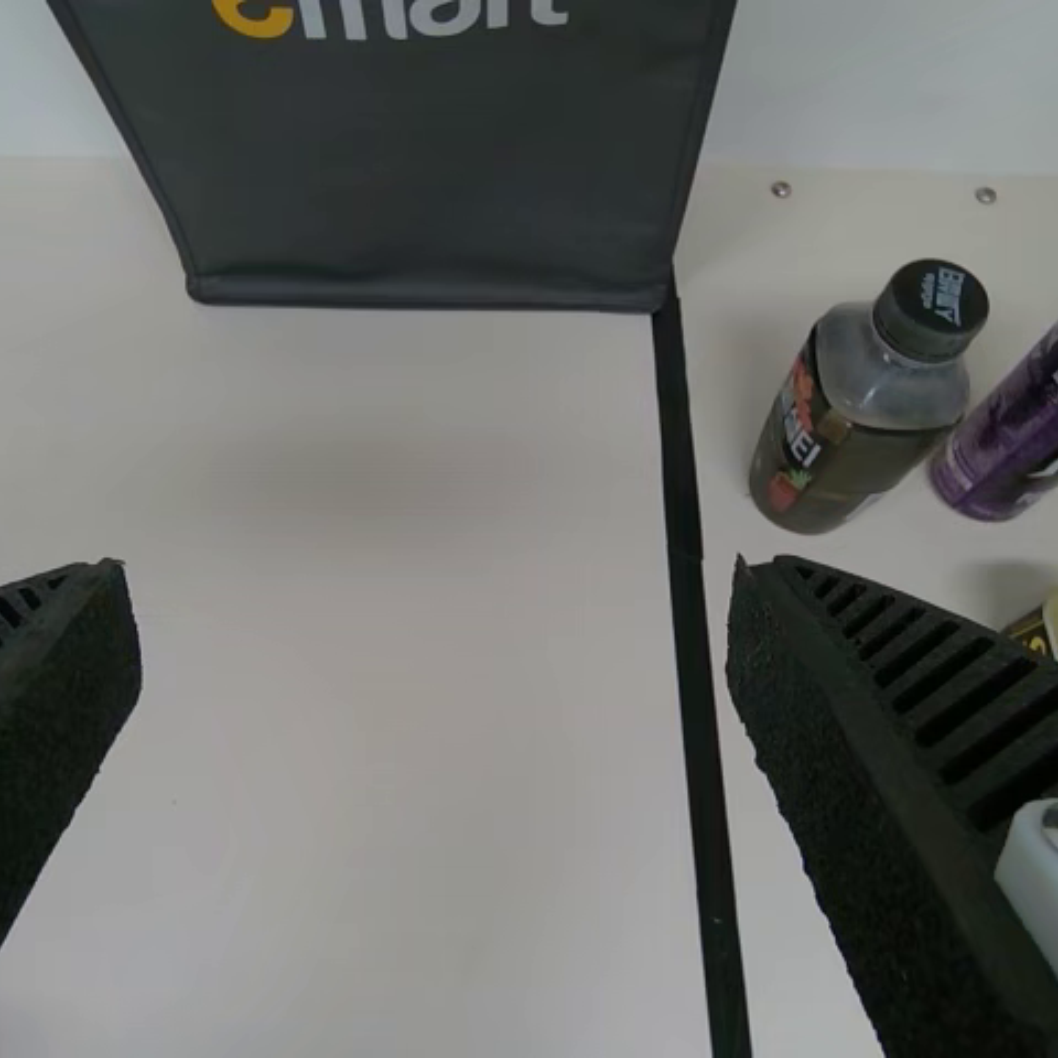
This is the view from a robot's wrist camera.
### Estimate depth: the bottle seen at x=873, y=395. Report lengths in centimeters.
37.0 centimeters

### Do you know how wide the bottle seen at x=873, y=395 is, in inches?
2.9 inches

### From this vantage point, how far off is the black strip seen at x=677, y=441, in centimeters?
50.7 centimeters

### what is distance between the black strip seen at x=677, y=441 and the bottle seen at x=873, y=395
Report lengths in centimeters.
14.8 centimeters

